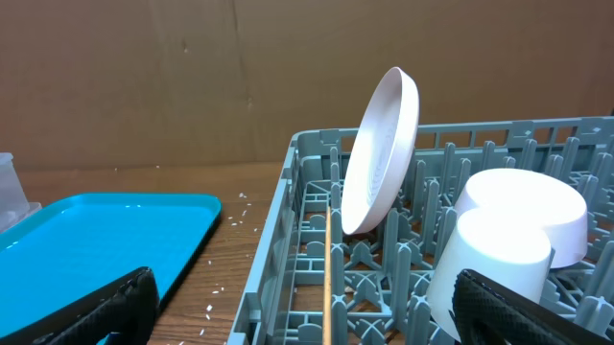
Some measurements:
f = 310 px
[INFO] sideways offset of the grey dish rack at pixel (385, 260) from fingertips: Right 79 mm.
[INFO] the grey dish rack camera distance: 309 mm.
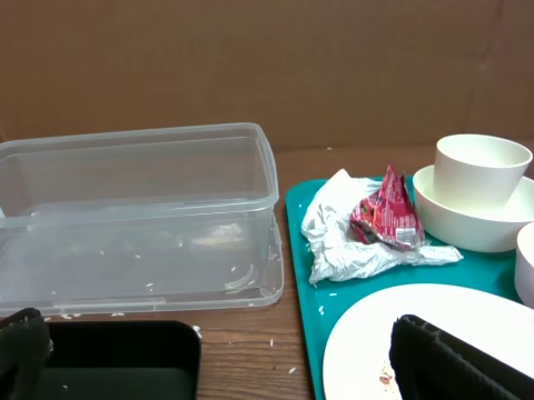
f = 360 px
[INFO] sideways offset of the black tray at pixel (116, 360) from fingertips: Left 78 mm.
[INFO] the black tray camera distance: 273 mm.
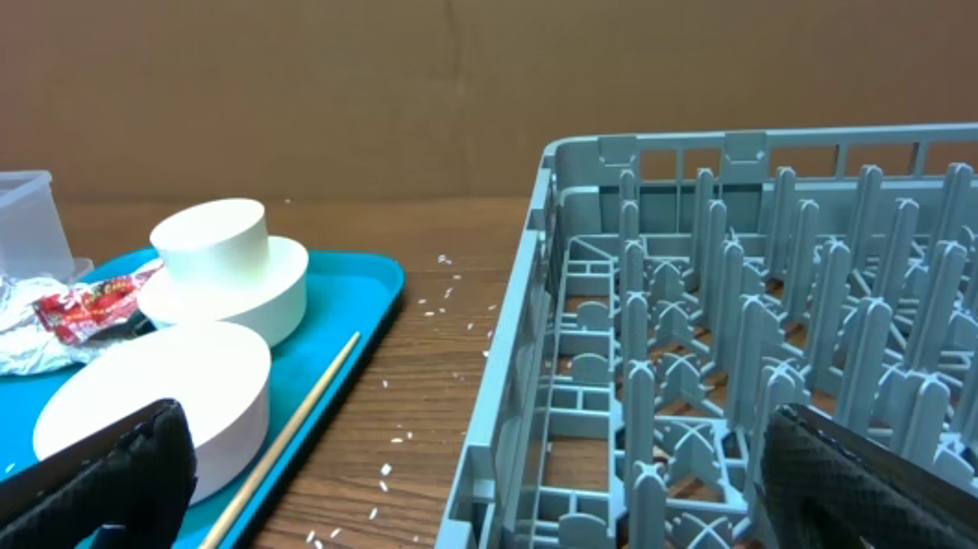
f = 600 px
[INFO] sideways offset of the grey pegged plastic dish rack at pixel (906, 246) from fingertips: Right 264 mm.
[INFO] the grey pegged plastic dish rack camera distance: 366 mm.
